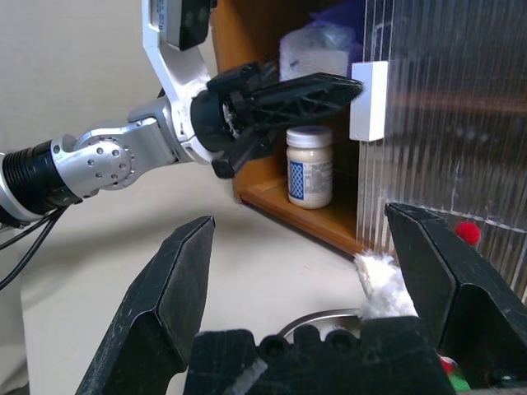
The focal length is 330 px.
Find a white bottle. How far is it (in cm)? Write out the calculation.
Position in the image: (310, 168)
Edge pixels: (287, 167), (332, 167)
Size in the image = 332 − 287 = 45 px
Real size ≈ 5.0 cm
Distance = focal length × real size ÷ size in the image = 330 × 5.0 ÷ 45 = 36.7 cm
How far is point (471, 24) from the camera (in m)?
0.19
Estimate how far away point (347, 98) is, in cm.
20.1
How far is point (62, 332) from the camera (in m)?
0.24
